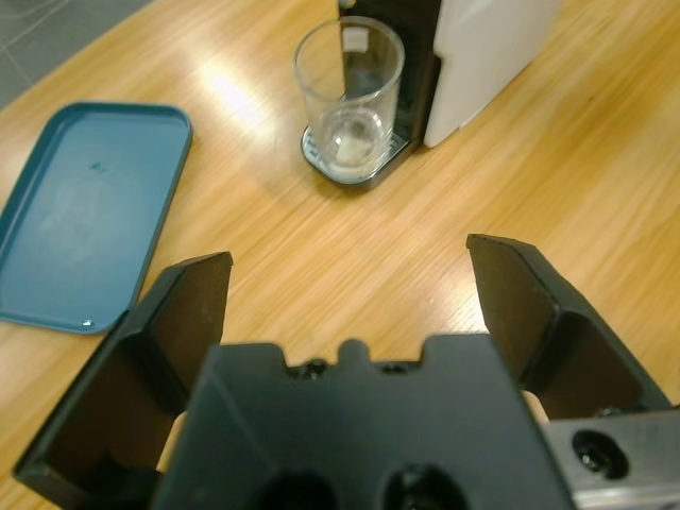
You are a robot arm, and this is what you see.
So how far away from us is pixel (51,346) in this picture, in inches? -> 10.6 inches, roughly.
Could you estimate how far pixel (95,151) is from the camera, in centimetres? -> That's 32.8 centimetres.
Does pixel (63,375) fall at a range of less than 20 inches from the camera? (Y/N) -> Y
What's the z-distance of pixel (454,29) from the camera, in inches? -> Roughly 7.4 inches from the viewpoint.
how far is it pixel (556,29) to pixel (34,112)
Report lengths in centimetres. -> 60.6 centimetres
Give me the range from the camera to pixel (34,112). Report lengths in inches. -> Its depth is about 13.9 inches.
